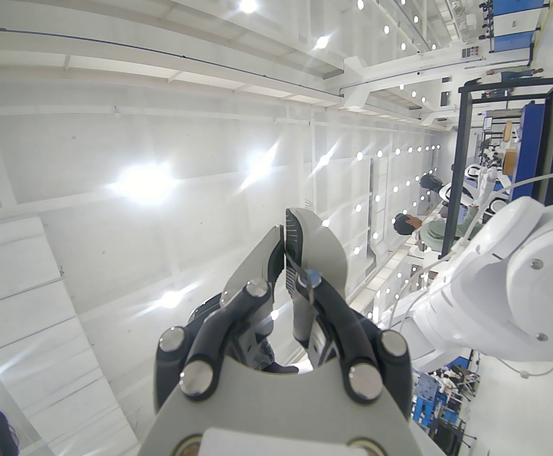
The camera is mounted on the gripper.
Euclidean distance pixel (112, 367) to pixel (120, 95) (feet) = 12
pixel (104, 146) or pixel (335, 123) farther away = pixel (335, 123)
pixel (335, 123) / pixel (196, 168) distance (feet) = 11
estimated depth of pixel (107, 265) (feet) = 10
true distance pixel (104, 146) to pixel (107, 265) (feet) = 5
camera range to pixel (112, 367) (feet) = 10
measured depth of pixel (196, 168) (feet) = 11
